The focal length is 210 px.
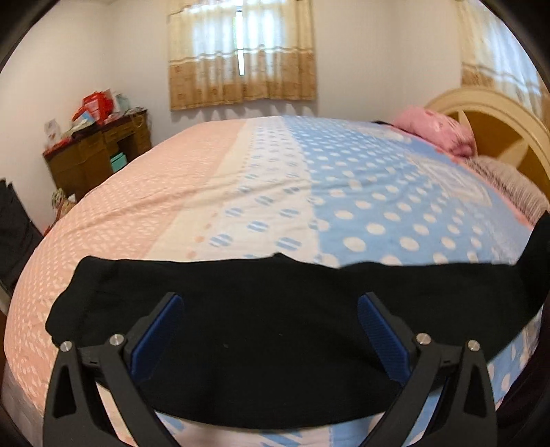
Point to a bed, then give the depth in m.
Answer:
(193, 206), 0.344 m

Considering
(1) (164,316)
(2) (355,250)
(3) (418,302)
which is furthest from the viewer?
(2) (355,250)

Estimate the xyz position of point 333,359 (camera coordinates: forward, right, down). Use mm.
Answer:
(141, 52, 98)

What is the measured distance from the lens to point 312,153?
563mm

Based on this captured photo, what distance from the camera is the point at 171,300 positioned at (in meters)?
0.093

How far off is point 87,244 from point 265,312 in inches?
12.00

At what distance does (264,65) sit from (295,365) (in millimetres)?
2284

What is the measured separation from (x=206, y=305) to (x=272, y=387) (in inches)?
3.59

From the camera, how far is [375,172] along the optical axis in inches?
18.16

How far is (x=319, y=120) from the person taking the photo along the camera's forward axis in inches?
44.72

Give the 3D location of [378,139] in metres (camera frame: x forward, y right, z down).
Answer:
(0.784, 0.498, -0.433)

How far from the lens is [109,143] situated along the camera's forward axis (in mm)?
1335

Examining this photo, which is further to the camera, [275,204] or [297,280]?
[275,204]

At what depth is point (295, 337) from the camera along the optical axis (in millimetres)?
156

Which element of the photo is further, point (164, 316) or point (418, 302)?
point (418, 302)

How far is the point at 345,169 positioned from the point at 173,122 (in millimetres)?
2218

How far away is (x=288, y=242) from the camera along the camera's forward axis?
26.9cm

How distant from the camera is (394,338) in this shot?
0.061 metres
